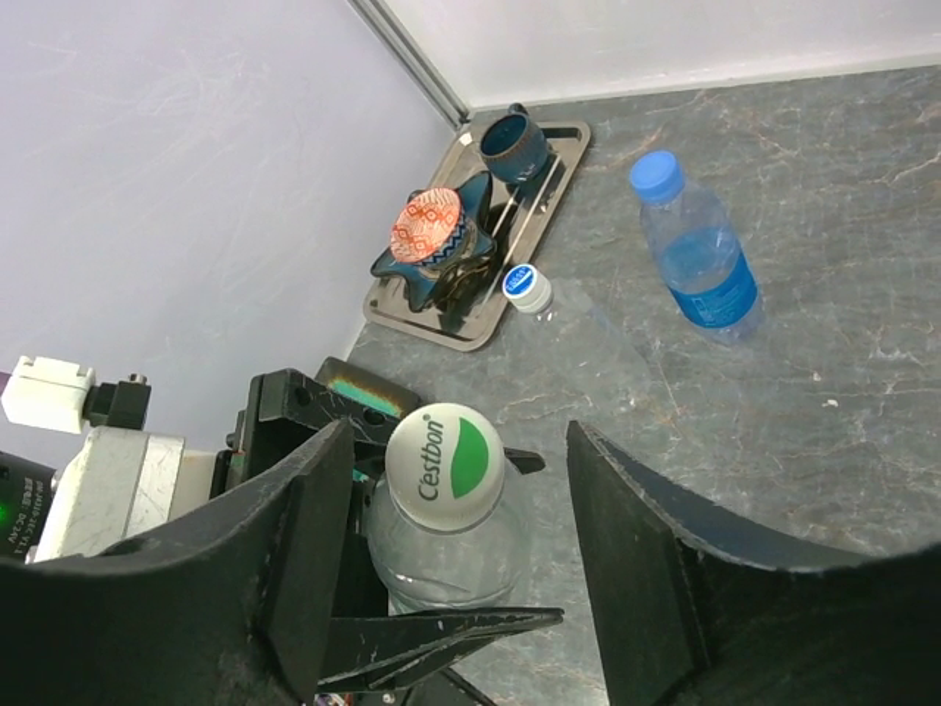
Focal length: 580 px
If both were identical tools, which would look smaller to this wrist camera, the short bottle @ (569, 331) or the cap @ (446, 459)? the short bottle
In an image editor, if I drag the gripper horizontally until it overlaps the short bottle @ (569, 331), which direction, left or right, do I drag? right
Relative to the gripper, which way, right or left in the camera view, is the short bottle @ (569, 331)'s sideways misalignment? right
